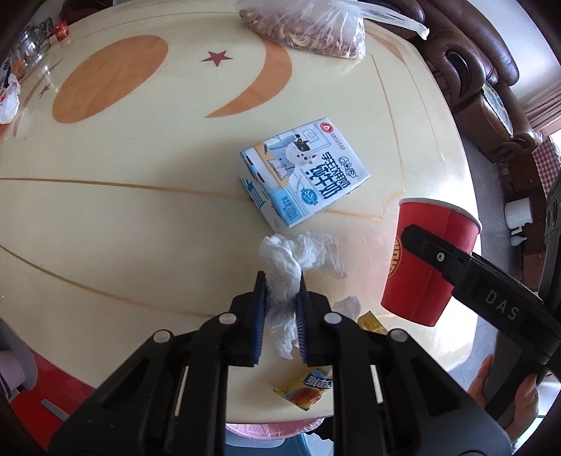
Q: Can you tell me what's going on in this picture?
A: A black gripper reaches over a cream table holding a crumpled white tissue, a blue and white box, a red cylindrical container, a gold wrapper and a clear plastic bag.
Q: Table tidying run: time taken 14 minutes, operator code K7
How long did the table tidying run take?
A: The table tidying run took 14 minutes.
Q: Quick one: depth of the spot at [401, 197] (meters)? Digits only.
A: 0.220
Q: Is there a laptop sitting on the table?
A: No, there is no laptop on the table.
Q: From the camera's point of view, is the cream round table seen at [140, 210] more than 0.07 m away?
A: yes
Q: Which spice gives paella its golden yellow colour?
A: Saffron
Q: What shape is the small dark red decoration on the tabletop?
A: A five-pointed star
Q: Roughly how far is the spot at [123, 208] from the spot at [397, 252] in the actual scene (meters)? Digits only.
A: 0.226
